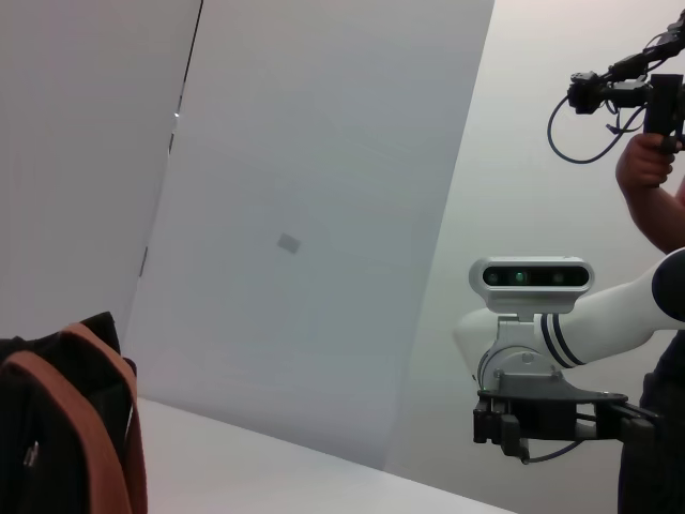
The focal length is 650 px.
depth at pixel <260, 168> (feet) ... 3.0
sensor-to-pixel <513, 86> distance (feet) ... 7.9
range to pixel <632, 254> (feet) ... 7.8
farther from camera (pixel <451, 446> vs pixel <88, 185>) ... pixel <451, 446>
